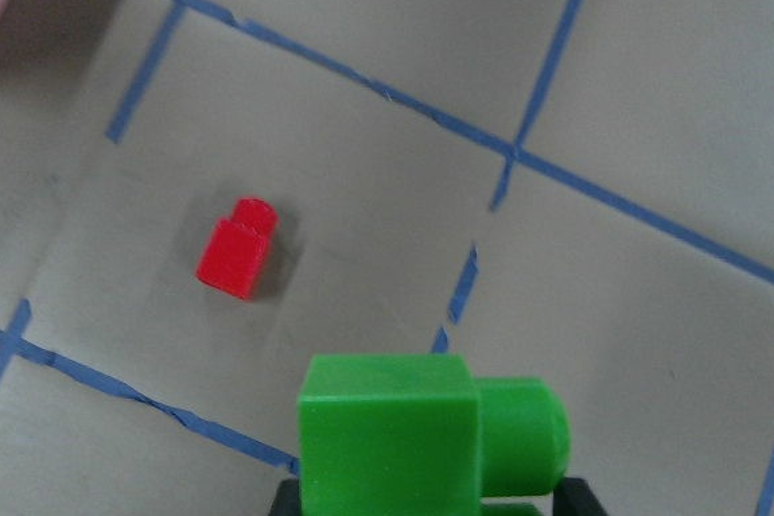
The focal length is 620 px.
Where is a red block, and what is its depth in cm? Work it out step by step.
Location: (237, 251)
Edge pixels: (220, 290), (258, 199)
Apparent span = √((258 − 220)² + (290 − 199)²) = 99 px
Physical span ≈ 5.9 cm
Depth = focal length × physical span ÷ apparent span = 620 × 5.9 ÷ 99 = 36.9 cm
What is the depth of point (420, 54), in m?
0.42
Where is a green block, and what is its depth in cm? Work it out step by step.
Location: (399, 469)
Edge pixels: (302, 480), (556, 480)
Apparent span = 556 − 302 = 254 px
Physical span ≈ 5.6 cm
Depth = focal length × physical span ÷ apparent span = 620 × 5.6 ÷ 254 = 13.7 cm
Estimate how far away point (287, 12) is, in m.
0.41
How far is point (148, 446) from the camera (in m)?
0.37
